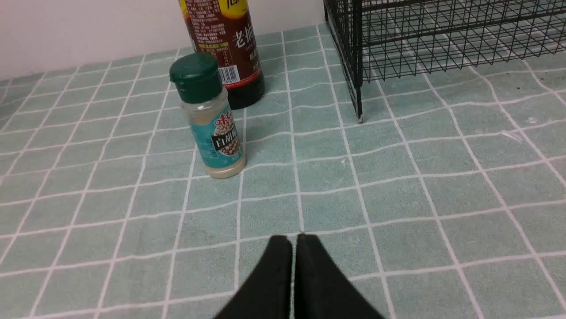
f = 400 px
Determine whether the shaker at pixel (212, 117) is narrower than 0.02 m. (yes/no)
no
